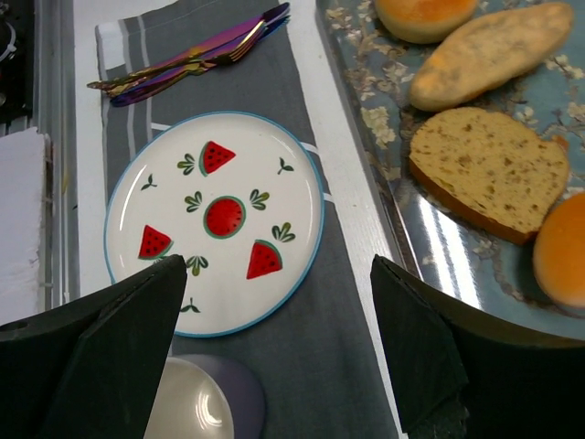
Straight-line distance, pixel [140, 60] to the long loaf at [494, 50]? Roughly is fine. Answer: 36 cm
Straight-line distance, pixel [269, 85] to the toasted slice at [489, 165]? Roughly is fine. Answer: 22 cm
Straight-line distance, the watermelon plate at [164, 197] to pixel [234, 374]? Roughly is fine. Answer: 19 cm
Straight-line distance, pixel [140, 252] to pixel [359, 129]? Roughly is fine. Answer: 23 cm
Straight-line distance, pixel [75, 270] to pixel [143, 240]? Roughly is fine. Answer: 8 cm
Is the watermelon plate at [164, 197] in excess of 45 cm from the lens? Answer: no
